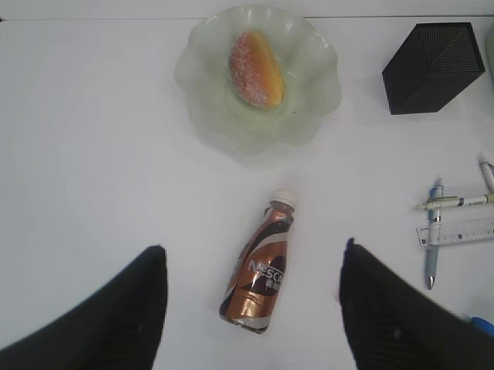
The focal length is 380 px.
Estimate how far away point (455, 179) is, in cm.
52.9
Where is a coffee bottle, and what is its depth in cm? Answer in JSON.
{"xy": [259, 270], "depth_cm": 42.0}
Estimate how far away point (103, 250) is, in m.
0.47
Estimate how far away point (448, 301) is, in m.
0.48
